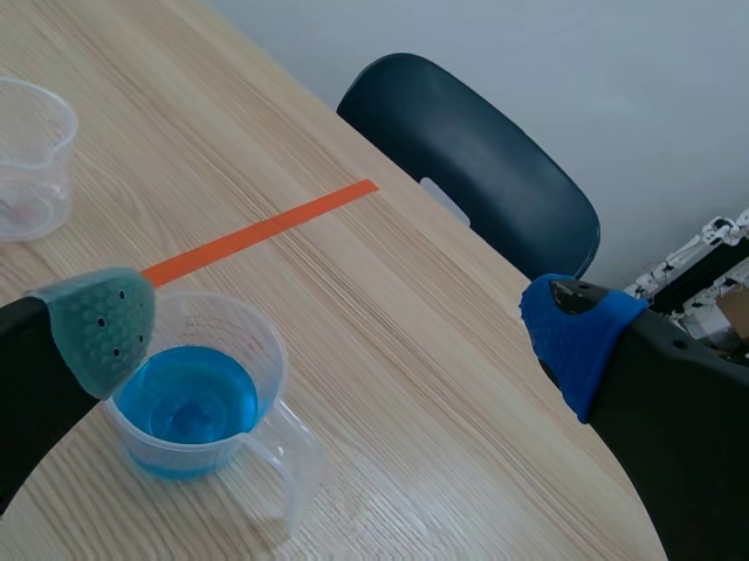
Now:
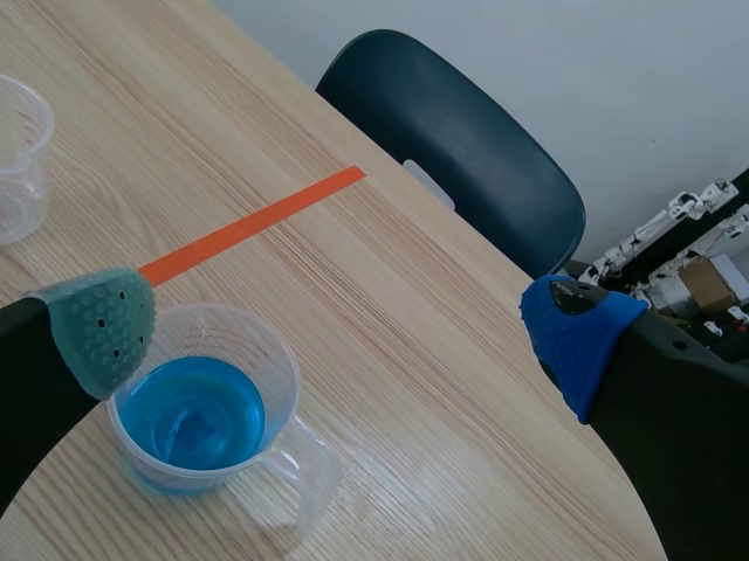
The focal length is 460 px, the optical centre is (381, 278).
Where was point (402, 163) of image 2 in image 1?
[418, 180]
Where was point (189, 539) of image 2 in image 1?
[177, 524]
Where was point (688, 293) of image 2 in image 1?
[728, 324]
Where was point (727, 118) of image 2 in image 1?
out of view
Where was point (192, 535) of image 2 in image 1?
[181, 520]
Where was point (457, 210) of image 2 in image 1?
[471, 227]
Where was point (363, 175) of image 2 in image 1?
[375, 189]
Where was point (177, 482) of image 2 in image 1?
[163, 459]
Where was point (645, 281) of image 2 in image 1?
[680, 309]
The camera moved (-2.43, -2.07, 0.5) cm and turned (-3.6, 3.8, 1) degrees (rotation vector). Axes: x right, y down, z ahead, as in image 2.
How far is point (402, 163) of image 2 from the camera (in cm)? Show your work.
Same point in image 1: (418, 180)
Lens distortion: small
Without the rotation = (418, 180) rotated by (3.6, -3.8, -1) degrees = (386, 149)
Parallax in x = 386 - 402 = -16 px
Pixels from centre = 386 - 381 = 5 px
Depth = (focal length * move right - pixels from centre * move ahead) / parallax = (460 * (-2.43) - 5 * 0.5) / (-16) = (-1117.8 - 2.5) / (-16) = -1120.3 / (-16) = 70.0 cm
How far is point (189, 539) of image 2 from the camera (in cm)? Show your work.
Same point in image 1: (177, 524)
Lens distortion: small
Without the rotation = (177, 524) rotated by (3.6, -3.8, -1) degrees = (151, 499)
Parallax in y = 499 - 539 = -40 px
Pixels from centre = 499 - 278 = 221 px
Depth = (focal length * move down - pixels from centre * move ahead) / parallax = (460 * (-2.07) - 221 * 0.5) / (-40) = (-952.2 - 110.5) / (-40) = -1062.7 / (-40) = 26.6 cm
